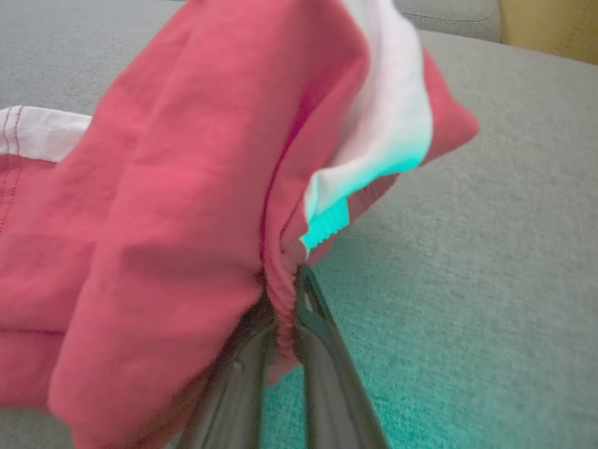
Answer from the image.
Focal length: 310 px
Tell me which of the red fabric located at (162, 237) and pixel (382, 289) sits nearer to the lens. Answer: the red fabric located at (162, 237)
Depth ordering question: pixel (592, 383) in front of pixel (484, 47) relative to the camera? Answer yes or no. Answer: yes
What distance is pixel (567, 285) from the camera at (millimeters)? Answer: 128 millimetres
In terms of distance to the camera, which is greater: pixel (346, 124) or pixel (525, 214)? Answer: pixel (525, 214)
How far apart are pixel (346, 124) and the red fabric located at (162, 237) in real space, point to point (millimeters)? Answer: 50 millimetres
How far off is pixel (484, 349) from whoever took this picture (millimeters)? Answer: 112 millimetres
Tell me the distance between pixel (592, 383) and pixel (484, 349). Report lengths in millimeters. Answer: 39 millimetres
